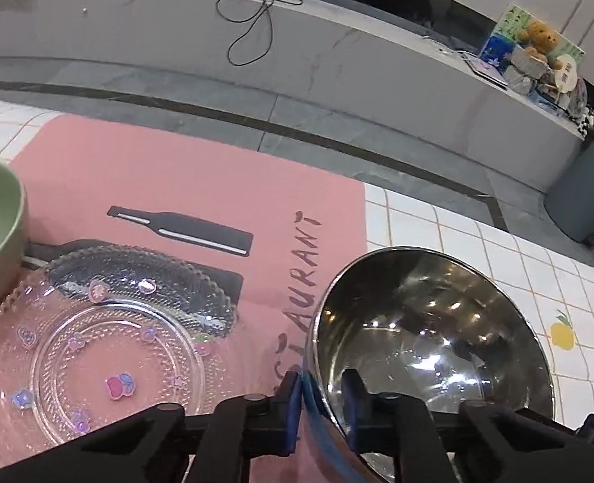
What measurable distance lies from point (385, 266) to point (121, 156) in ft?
0.736

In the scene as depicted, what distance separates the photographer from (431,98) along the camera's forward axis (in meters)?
1.196

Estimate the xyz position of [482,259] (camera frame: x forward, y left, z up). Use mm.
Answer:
(321, -164, -13)

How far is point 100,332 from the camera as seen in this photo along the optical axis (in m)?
0.193

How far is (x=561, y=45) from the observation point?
1.125 metres

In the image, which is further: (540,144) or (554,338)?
(540,144)

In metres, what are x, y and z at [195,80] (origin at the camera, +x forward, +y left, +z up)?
(1.204, 0.340, 0.539)

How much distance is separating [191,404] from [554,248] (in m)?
1.335

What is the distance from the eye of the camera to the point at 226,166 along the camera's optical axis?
12.25 inches

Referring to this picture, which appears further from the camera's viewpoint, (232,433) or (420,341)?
(420,341)

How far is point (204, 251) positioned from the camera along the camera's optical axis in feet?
0.813

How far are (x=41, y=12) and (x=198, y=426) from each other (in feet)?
5.100

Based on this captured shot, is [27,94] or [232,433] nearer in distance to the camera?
[232,433]

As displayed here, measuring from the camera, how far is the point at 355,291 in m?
0.186

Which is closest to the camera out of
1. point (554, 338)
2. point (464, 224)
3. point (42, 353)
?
point (42, 353)

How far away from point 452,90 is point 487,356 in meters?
1.196

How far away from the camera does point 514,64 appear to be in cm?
118.3

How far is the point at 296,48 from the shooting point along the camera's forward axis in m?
1.132

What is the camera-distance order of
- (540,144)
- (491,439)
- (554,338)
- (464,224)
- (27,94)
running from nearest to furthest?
(491,439) < (554,338) < (464,224) < (27,94) < (540,144)

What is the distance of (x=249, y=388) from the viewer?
0.195m

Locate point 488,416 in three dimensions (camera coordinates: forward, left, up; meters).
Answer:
(0.081, -0.047, -0.042)

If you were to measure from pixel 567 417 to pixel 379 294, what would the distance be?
20.1 centimetres

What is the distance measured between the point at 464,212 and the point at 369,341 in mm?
1024
